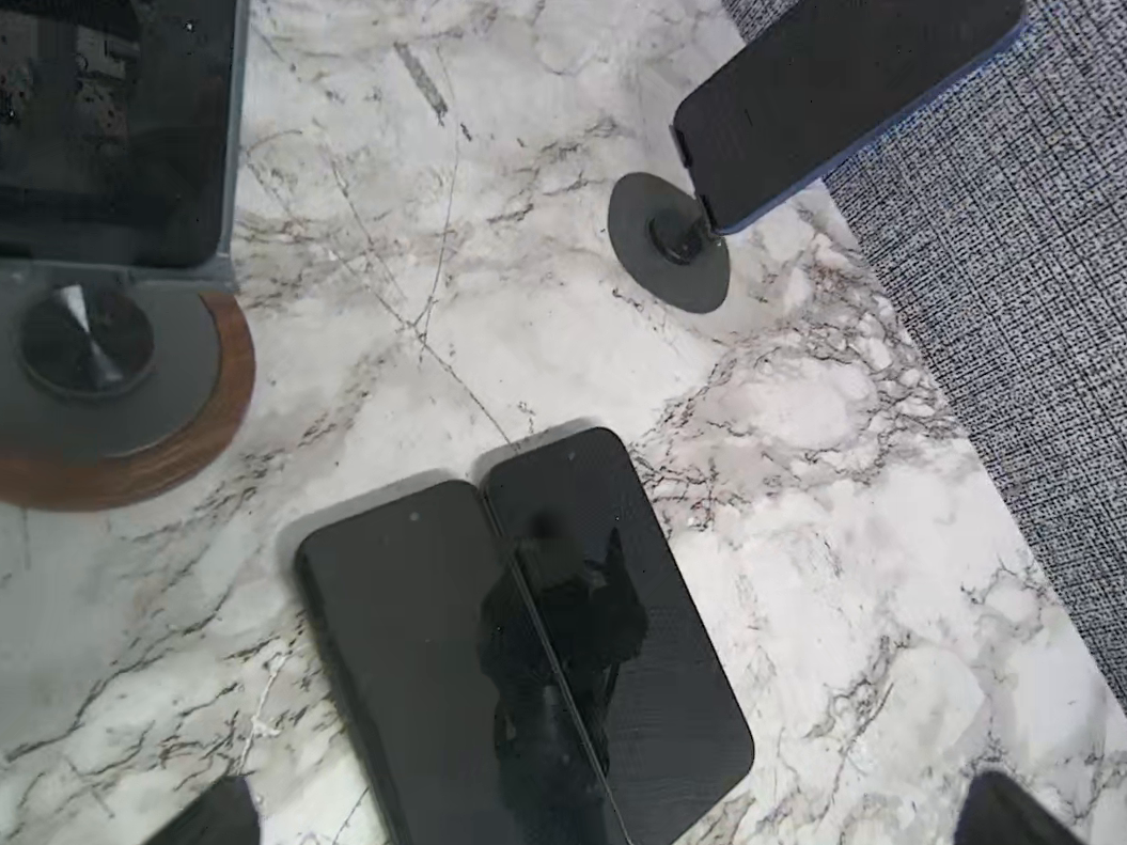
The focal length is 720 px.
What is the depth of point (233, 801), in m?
0.091
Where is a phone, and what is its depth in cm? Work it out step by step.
Pixel: (451, 700)
Edges: (371, 783), (570, 707)
Size in the image = √((570 - 371)² + (783 - 707)²) = 213 px
Physical size ≈ 7.1 cm
Depth = focal length · physical size / size in the image = 720 · 7.1 / 213 = 24.0 cm
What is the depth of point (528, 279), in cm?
33.8
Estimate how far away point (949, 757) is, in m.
0.362
